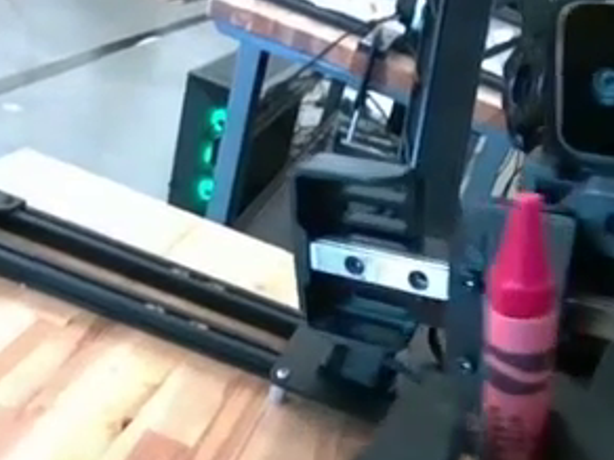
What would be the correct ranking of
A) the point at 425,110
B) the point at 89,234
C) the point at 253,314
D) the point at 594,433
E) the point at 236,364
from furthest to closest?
the point at 89,234, the point at 253,314, the point at 236,364, the point at 425,110, the point at 594,433

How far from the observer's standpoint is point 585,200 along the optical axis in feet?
0.526

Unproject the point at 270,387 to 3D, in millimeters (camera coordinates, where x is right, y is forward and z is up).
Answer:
(-28, 542, -124)

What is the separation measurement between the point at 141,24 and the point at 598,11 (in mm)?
4175

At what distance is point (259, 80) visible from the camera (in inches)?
64.29

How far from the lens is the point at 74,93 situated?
309.1 cm

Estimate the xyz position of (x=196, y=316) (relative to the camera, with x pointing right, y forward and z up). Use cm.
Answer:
(-8.7, 57.7, -7.1)

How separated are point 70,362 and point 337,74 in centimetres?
111.8

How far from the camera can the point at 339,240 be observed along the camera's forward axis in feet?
0.659

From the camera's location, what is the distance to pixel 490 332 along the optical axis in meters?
0.081

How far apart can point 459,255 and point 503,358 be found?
8.4 centimetres

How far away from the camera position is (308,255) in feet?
0.668

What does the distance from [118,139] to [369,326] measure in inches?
108.30

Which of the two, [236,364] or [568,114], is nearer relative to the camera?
[568,114]

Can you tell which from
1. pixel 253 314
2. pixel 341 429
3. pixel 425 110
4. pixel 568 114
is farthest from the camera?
pixel 253 314

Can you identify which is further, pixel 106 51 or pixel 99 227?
pixel 106 51

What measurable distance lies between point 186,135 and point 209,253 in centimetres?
159.0

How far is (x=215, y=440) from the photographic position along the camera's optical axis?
48.6cm

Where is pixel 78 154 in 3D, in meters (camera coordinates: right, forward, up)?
(-0.795, 2.672, 0.262)

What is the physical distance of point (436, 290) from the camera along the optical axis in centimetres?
18.6

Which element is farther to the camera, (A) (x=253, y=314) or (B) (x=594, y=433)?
(A) (x=253, y=314)

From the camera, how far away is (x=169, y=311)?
574mm

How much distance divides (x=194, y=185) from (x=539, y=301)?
2199 mm
